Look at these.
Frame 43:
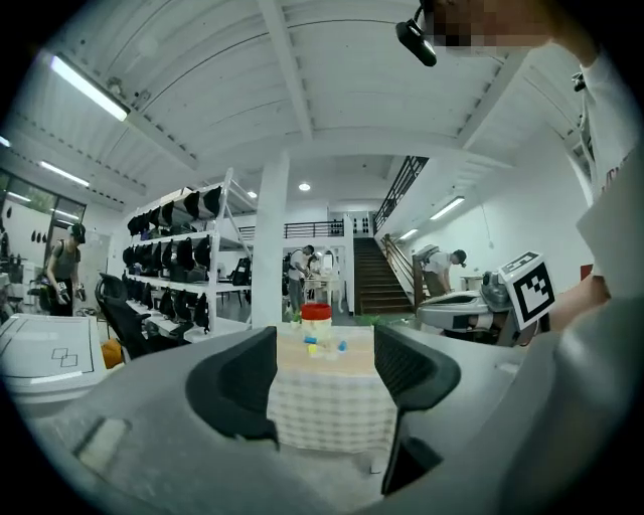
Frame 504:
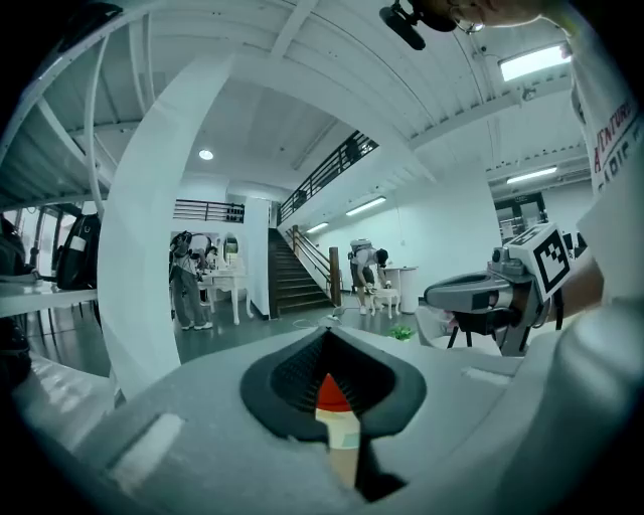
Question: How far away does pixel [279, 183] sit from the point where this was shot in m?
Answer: Approximately 6.42 m.

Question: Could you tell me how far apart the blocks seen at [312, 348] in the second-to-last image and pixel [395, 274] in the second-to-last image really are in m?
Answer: ~4.30 m

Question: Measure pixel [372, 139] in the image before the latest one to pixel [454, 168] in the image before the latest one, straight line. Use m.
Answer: About 1.77 m.

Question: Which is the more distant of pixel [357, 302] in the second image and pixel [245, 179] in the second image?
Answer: My answer is pixel [245, 179] in the second image.

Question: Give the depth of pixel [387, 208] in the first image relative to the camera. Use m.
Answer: Roughly 5.72 m.

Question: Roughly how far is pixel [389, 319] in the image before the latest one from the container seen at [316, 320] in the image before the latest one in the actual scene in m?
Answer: That's roughly 2.42 m.

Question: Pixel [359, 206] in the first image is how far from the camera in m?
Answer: 7.99 m from the camera.

